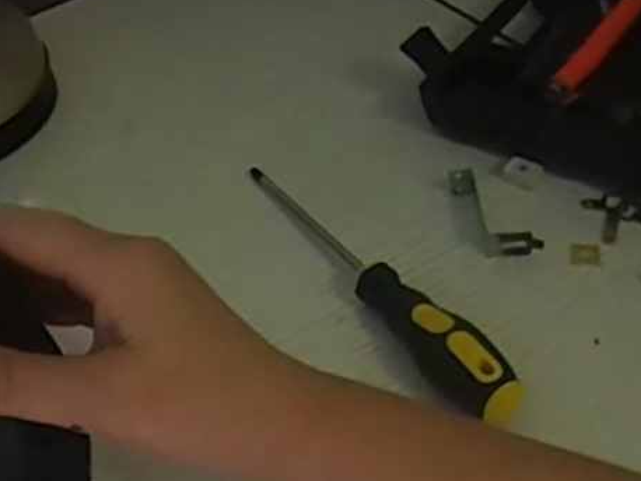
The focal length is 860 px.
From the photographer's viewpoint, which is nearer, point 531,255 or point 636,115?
point 531,255

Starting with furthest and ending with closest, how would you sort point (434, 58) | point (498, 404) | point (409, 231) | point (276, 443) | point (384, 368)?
1. point (434, 58)
2. point (409, 231)
3. point (384, 368)
4. point (498, 404)
5. point (276, 443)

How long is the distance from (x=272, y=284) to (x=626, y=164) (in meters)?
0.206

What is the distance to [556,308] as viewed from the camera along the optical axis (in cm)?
41.3

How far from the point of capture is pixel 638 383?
0.375 meters

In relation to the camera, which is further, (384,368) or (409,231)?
(409,231)

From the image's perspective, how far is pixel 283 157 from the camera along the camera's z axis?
20.35 inches

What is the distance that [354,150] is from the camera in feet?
1.683

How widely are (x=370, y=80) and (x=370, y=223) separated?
0.132 meters

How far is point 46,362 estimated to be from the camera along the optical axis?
25.0 cm

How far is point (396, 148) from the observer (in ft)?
1.678

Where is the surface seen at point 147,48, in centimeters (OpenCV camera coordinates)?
(-12.2, -13.6, 63.8)

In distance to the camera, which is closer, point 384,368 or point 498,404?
point 498,404

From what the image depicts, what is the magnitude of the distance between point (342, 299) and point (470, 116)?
0.146 m

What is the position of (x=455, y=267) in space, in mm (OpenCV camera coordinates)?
(70, 14, 442)

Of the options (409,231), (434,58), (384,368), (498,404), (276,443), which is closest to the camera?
(276,443)

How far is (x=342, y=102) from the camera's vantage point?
1.805 feet

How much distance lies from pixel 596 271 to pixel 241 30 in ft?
1.100

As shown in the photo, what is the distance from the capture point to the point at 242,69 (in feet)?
1.972

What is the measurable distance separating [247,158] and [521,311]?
196 millimetres

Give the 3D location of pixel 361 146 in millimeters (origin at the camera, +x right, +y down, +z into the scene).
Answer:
(25, -56, 516)

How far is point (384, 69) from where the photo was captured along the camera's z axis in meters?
0.573

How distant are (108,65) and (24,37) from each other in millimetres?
67
